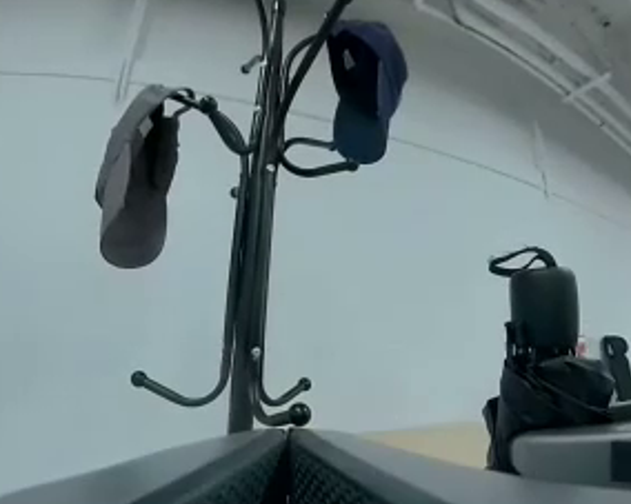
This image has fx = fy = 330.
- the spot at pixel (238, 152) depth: 44cm
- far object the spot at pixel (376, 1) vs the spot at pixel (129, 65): The spot at pixel (376, 1)
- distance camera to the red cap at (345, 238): Red cap not found
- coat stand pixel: (247, 260)
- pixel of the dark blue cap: (365, 87)
